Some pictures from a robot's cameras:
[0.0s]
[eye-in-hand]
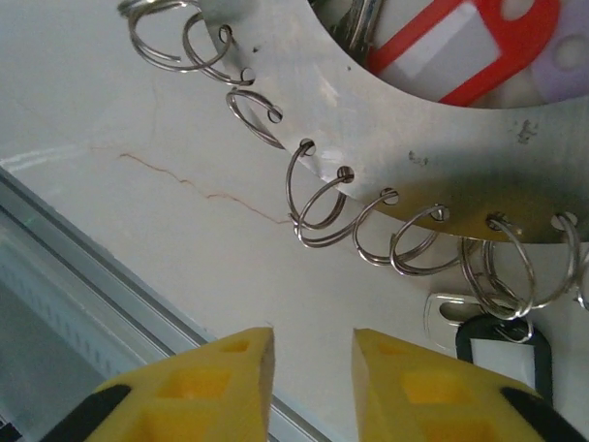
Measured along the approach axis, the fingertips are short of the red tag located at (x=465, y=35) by 0.6 inches.
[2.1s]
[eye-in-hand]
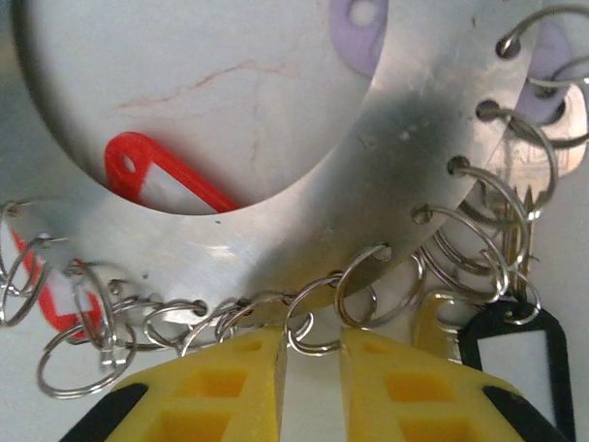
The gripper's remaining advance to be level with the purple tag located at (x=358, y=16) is 0.8 inches.
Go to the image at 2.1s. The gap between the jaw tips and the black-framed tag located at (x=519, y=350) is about 1.9 inches.
